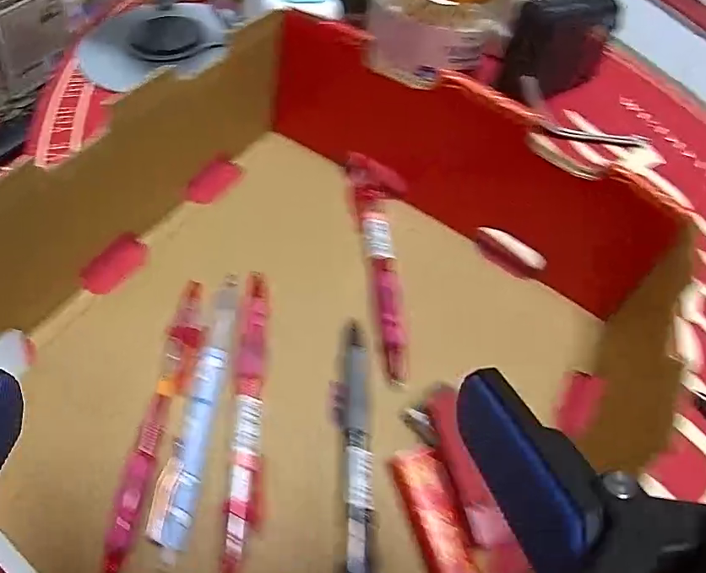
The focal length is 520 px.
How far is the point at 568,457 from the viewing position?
85 mm

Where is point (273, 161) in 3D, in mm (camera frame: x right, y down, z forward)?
(-47, -75, 305)

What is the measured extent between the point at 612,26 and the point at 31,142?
0.505 metres

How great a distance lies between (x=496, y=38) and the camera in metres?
0.380

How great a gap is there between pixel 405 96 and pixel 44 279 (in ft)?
0.655

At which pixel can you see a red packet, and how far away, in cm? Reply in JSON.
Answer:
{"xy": [438, 528], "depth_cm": 19.5}

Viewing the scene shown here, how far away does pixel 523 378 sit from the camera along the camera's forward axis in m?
0.254

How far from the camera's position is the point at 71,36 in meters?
0.381

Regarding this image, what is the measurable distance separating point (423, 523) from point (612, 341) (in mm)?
140

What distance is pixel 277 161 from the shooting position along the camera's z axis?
0.306 meters

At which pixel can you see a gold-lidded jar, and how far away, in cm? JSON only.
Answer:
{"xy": [434, 5], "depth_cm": 33.9}

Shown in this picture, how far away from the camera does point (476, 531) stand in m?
0.189

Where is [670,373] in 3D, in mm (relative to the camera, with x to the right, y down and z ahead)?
(127, 37, 175)

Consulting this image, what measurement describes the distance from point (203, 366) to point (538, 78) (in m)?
0.332

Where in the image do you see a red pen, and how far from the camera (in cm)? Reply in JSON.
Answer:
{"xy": [379, 258], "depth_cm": 26.8}

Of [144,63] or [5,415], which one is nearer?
[5,415]

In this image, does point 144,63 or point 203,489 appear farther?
point 144,63

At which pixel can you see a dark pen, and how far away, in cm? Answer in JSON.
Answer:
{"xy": [358, 461], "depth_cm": 20.4}

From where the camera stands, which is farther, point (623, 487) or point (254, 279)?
point (254, 279)

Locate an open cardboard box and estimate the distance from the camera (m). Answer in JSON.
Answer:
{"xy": [421, 123], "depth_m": 0.263}

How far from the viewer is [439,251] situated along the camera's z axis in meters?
0.289

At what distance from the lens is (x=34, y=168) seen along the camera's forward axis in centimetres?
16.5
